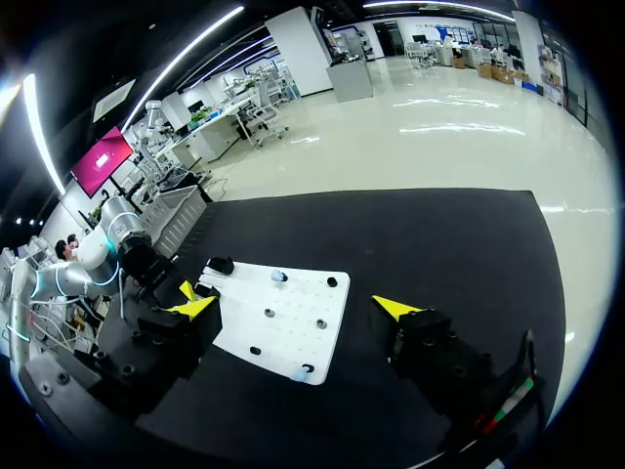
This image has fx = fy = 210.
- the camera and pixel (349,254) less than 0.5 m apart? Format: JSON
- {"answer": true}
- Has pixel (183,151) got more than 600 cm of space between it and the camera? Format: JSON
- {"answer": false}
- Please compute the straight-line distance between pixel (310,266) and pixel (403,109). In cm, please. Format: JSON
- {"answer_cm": 299.7}
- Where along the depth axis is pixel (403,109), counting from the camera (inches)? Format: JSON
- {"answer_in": 90.6}
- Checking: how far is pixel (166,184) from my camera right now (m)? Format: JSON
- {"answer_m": 2.257}
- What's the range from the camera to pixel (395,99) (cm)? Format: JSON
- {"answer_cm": 268.9}
